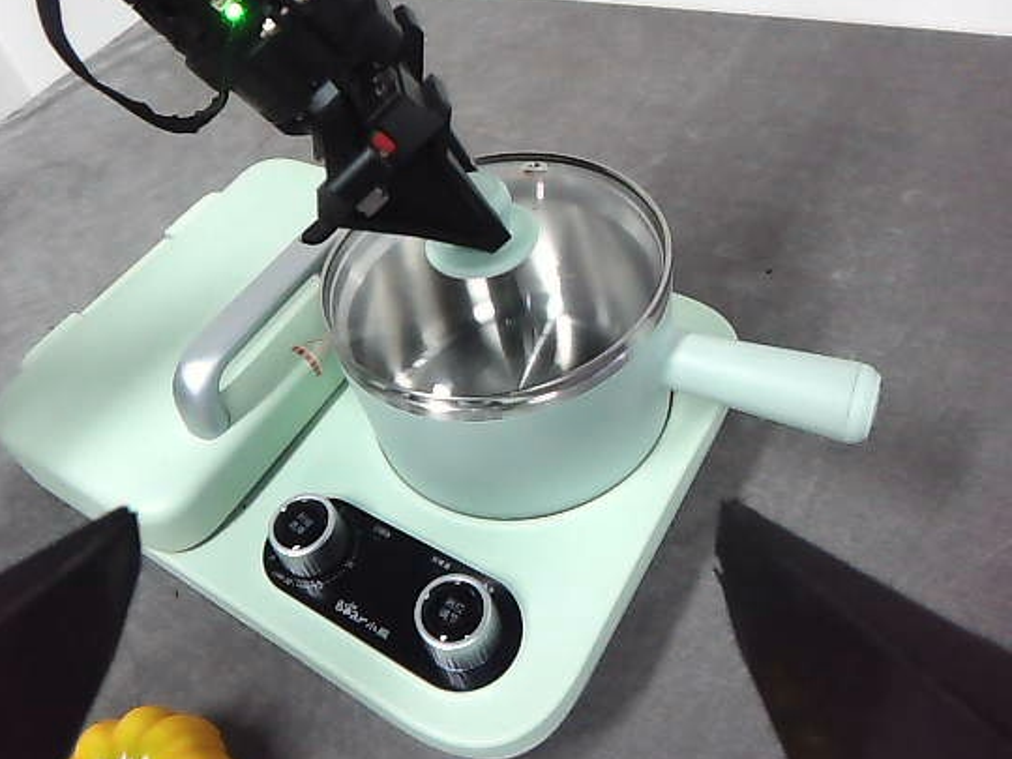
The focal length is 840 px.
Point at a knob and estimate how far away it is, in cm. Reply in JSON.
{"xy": [456, 608], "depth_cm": 35.2}
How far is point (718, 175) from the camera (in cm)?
60.5
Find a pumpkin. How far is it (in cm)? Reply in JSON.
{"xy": [156, 743], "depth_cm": 36.3}
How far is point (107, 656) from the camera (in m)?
0.113
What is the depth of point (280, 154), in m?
0.753
